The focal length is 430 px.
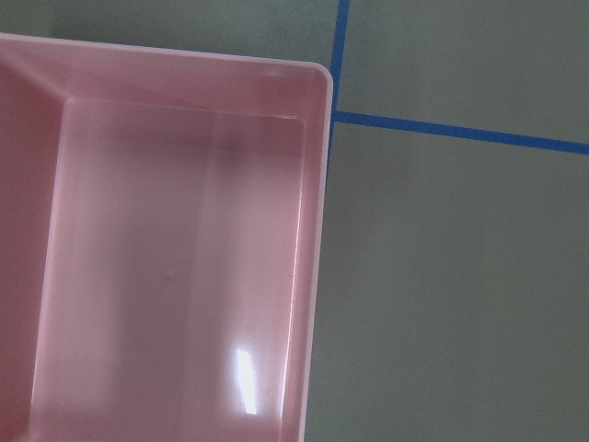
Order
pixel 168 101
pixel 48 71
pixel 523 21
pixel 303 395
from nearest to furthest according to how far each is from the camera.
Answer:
pixel 303 395 < pixel 48 71 < pixel 168 101 < pixel 523 21

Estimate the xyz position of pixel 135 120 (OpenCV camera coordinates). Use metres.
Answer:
(-0.145, -0.090, 0.385)

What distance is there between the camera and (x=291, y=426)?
33.1cm

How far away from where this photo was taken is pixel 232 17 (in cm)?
39.6

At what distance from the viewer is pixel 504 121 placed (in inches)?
15.74

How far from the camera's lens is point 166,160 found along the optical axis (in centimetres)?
38.5

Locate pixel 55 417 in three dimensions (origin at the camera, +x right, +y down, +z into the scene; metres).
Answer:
(-0.211, 0.174, 0.373)

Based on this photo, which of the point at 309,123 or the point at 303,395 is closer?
the point at 303,395

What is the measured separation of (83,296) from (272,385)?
18.6 centimetres

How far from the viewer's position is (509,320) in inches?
15.45

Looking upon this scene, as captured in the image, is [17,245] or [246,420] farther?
[246,420]

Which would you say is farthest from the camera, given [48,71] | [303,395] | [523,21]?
[523,21]

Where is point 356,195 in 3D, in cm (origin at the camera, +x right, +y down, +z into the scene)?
(5.6, -2.2, 39.2)

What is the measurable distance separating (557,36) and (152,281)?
1.455 feet

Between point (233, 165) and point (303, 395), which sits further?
point (233, 165)

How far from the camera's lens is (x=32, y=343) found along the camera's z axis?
1.206ft

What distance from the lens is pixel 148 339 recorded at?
0.378 metres

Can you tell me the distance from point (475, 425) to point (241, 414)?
213 millimetres

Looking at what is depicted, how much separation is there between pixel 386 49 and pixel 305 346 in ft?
0.918

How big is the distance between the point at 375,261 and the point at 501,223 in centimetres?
12.3

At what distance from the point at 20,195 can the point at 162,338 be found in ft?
0.542

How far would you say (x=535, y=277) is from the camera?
1.295 feet

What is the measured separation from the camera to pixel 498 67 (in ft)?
1.318
